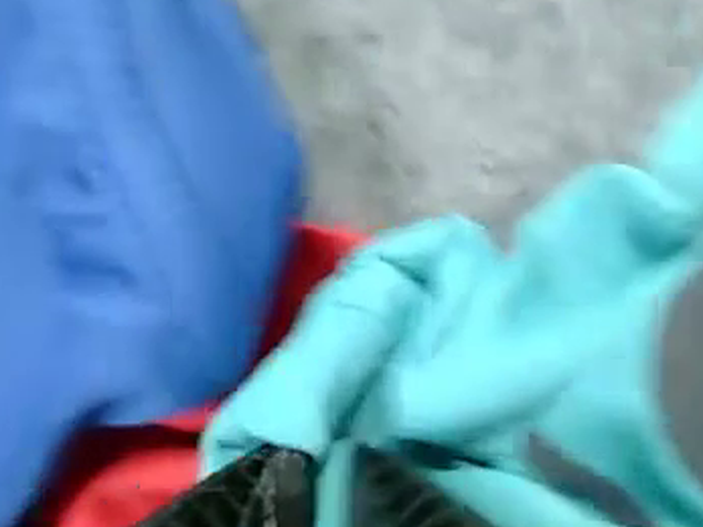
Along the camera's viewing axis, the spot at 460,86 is 15.0 centimetres out.
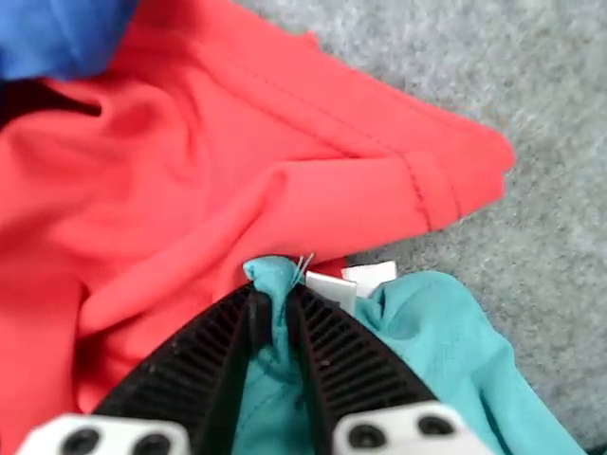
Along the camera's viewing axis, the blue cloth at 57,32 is 7.6 centimetres out.
